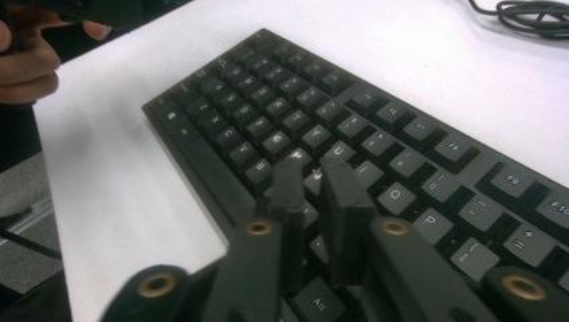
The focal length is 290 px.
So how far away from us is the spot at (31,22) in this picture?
About 18.8 centimetres.
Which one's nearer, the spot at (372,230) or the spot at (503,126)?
The spot at (372,230).
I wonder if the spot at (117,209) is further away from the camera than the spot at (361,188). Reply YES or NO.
YES.
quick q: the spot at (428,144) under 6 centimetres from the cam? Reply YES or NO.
NO.
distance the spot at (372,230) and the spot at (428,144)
About 10.1 centimetres.
